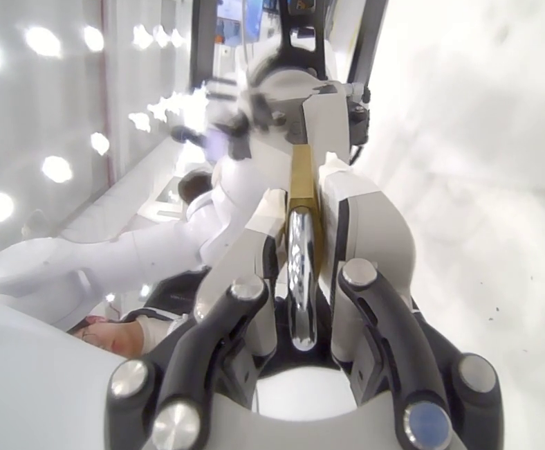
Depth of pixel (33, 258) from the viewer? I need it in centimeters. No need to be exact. Along the camera's viewing axis, pixel (33, 258) is 46 cm out.
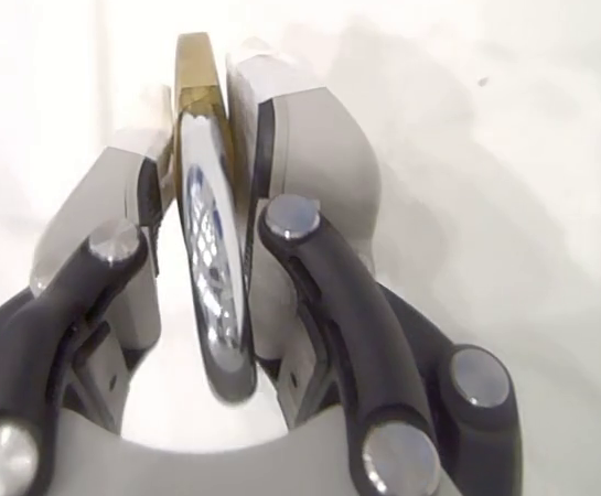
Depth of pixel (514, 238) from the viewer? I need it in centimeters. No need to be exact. Along the camera's viewing axis, pixel (514, 238) is 13 cm out.
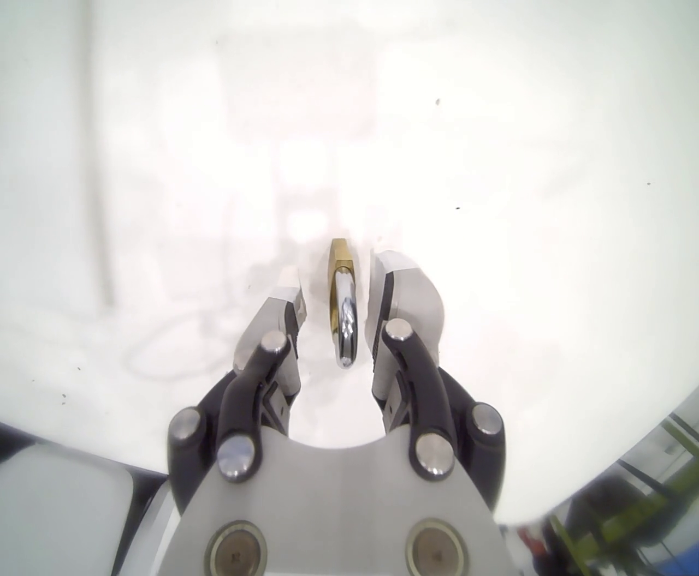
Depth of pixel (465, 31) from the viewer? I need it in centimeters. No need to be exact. Along the camera's viewing axis, pixel (465, 31) is 11 cm out.
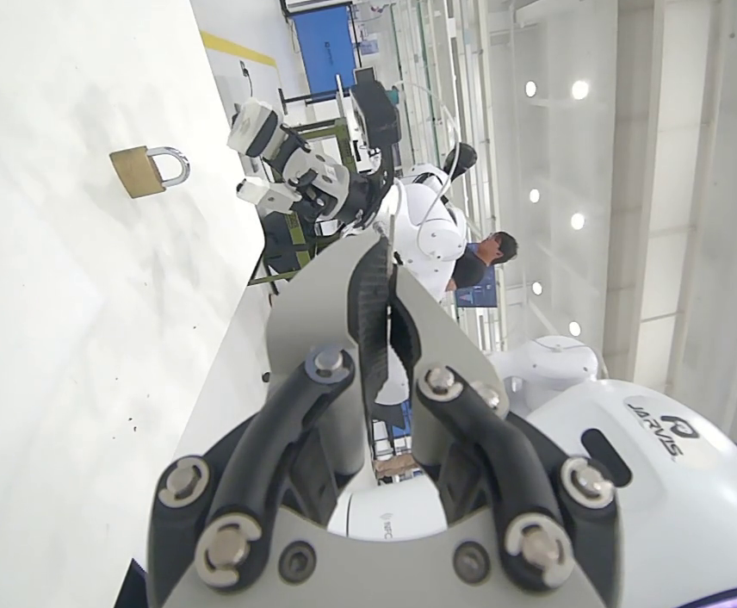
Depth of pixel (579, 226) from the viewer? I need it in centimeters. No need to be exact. Along the camera's viewing axis, pixel (579, 226) is 455 cm out.
